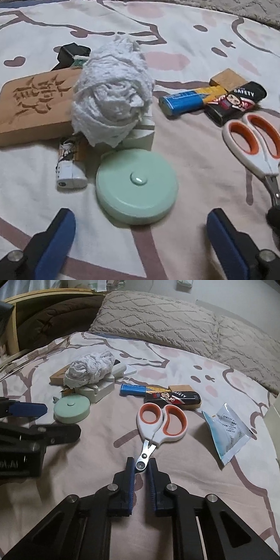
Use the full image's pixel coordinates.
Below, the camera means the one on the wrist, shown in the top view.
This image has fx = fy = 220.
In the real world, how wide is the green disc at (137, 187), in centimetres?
About 4.8 centimetres

